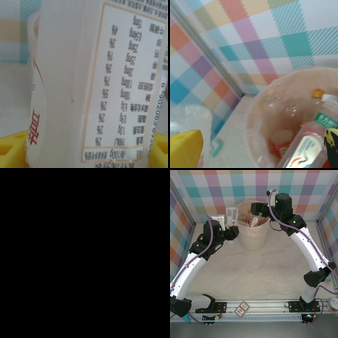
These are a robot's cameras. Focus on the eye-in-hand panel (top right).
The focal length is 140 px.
the red-labelled bottles at pixel (311, 143) camera depth (cm)	22
the surface at (334, 110) camera depth (cm)	23
the surface at (256, 61) camera depth (cm)	61
the bin at pixel (255, 115) camera depth (cm)	33
